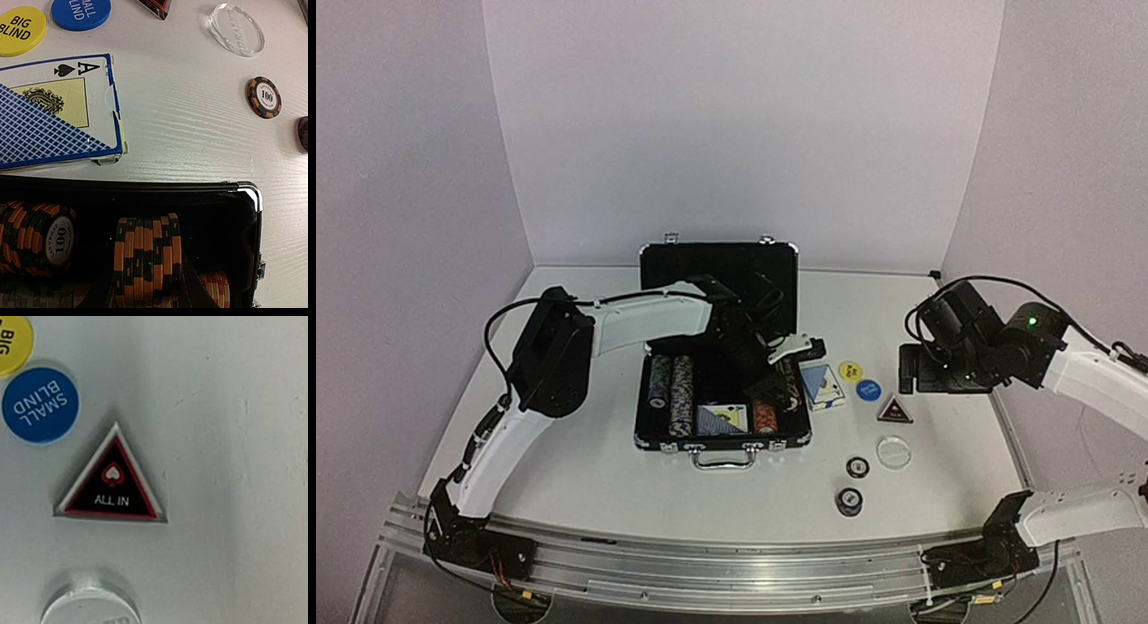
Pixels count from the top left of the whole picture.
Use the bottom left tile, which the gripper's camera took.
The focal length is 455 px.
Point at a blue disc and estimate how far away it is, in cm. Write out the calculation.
Position in the image: (40, 405)
Opposite edges: (13, 432), (68, 377)
Size in the image = √((68 − 13)² + (432 − 377)²) = 78 px
Physical size ≈ 5.0 cm
Depth = focal length × physical size / size in the image = 455 × 5.0 / 78 = 29.2 cm
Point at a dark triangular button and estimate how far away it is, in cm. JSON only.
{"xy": [113, 480], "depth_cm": 27.8}
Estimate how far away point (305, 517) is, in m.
0.286
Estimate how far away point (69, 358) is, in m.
0.302
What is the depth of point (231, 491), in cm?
28.7
